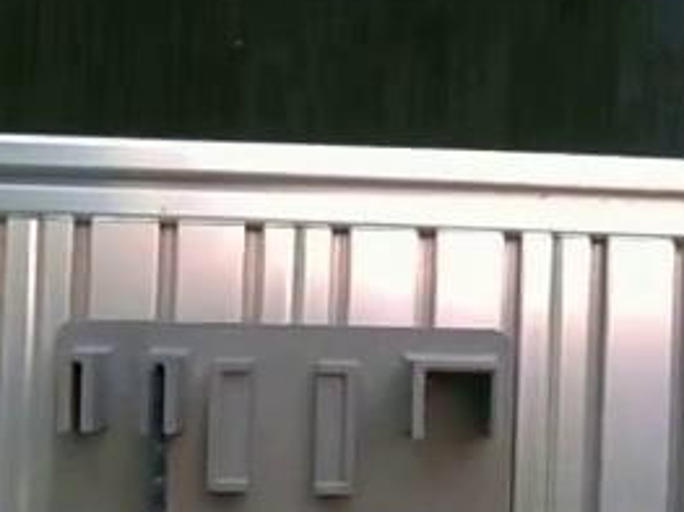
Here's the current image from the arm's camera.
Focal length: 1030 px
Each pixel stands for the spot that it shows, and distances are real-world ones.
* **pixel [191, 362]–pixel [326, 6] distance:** 3 ft
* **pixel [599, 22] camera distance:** 4 ft
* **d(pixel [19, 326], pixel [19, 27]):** 3 ft
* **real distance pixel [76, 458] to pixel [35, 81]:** 3 ft
